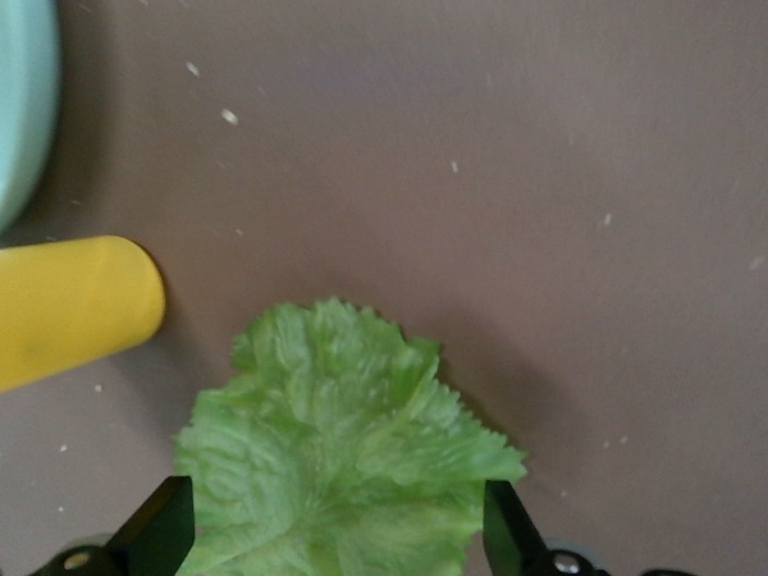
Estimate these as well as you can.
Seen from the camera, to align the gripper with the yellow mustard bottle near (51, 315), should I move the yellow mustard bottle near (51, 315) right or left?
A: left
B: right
B: right

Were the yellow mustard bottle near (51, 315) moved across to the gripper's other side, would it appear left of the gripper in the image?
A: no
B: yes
A: no

